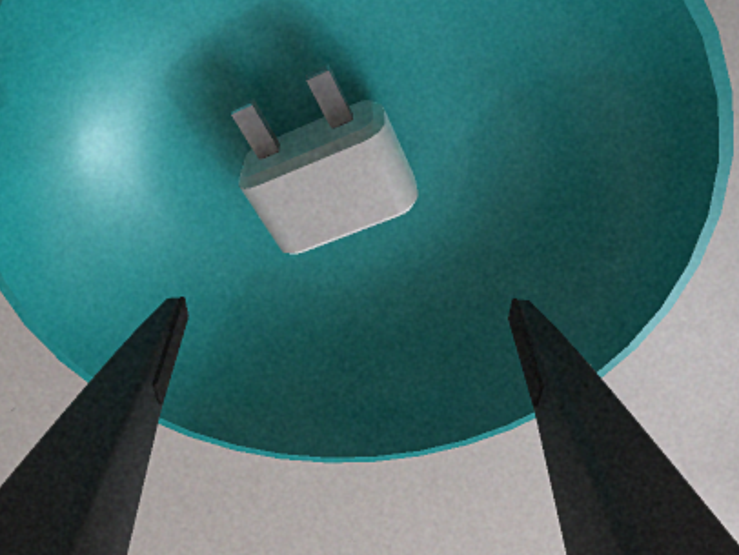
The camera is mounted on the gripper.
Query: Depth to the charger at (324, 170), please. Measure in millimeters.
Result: 163 millimeters.
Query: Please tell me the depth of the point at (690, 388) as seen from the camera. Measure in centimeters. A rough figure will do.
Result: 27 centimeters.
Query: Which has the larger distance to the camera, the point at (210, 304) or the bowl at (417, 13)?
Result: The point at (210, 304).
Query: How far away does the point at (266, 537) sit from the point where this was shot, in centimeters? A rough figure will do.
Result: 33 centimeters.
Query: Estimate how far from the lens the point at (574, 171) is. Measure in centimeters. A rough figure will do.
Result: 18 centimeters.
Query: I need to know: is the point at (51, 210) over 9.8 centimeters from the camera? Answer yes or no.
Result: Yes.
